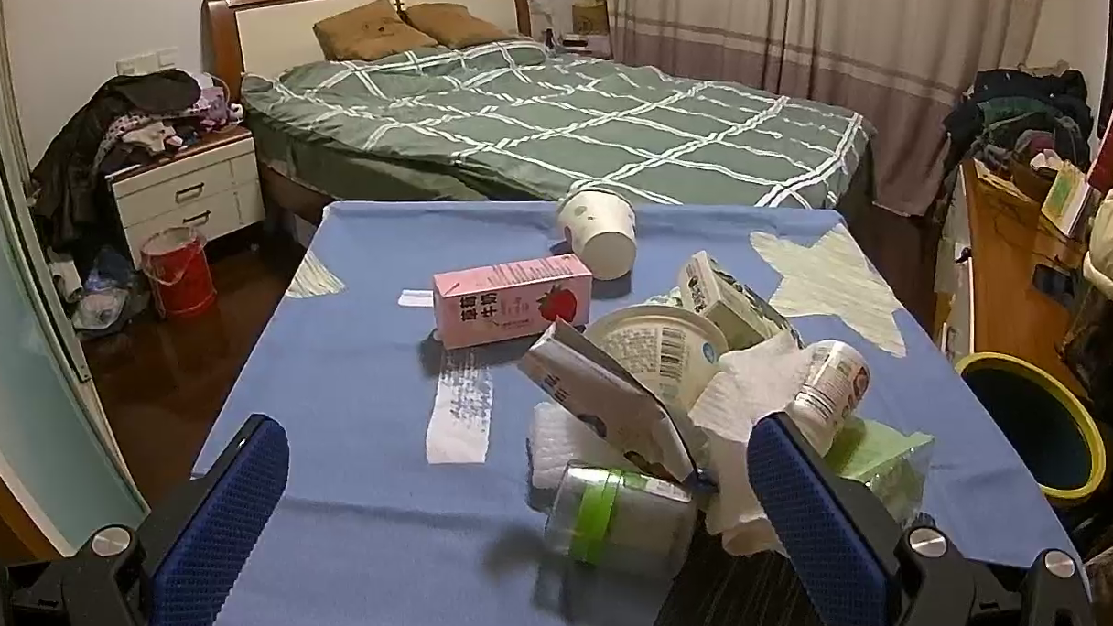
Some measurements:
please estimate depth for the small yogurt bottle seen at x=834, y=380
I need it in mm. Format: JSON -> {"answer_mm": 290}
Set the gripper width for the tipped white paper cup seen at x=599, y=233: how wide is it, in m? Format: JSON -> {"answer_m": 0.069}
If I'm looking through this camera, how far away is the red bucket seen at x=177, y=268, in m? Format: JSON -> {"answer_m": 1.685}
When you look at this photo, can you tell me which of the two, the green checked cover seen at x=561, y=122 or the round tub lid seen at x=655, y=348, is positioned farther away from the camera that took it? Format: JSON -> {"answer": "green checked cover"}
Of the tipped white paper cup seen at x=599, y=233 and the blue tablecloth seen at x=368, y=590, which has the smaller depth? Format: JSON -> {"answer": "blue tablecloth"}
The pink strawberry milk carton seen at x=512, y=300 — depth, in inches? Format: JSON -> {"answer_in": 17.4}
